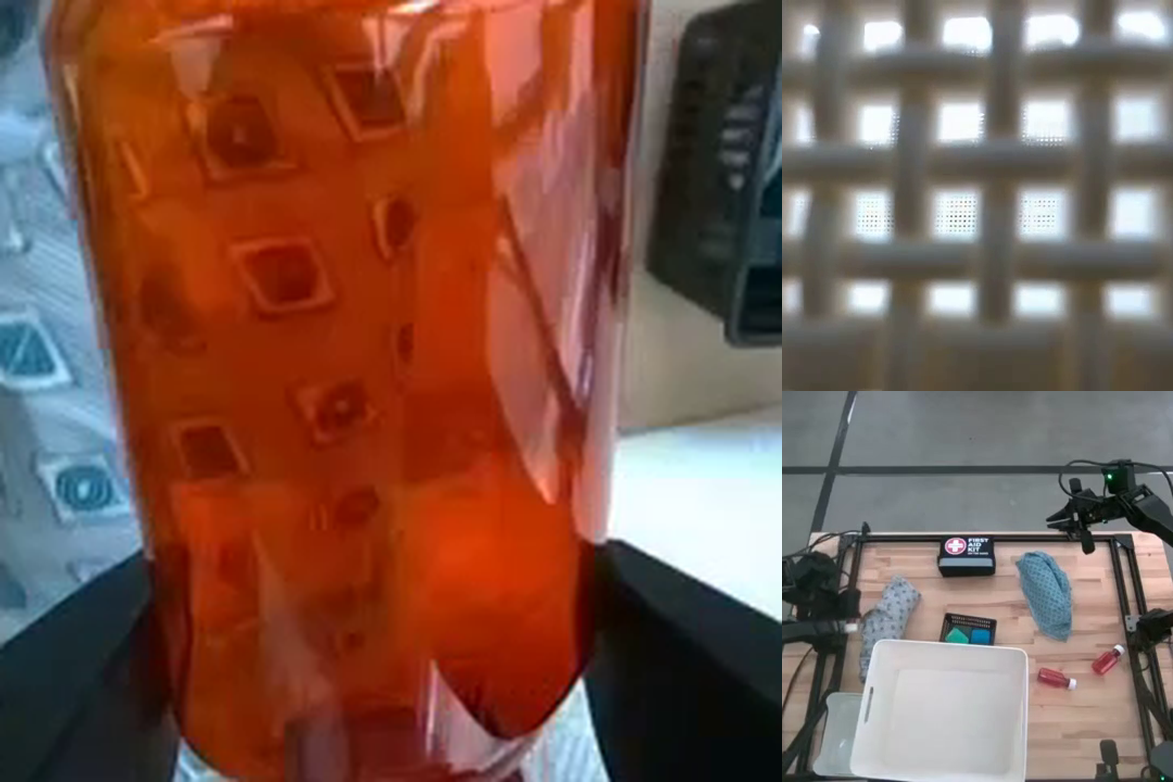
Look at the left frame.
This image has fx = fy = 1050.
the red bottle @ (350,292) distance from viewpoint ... 77 mm
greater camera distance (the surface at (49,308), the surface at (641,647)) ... the surface at (49,308)
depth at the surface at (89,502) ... 216 mm
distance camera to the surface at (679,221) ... 354 mm
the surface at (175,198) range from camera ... 74 mm
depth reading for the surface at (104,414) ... 209 mm
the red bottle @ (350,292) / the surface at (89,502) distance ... 155 mm
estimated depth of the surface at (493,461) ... 84 mm
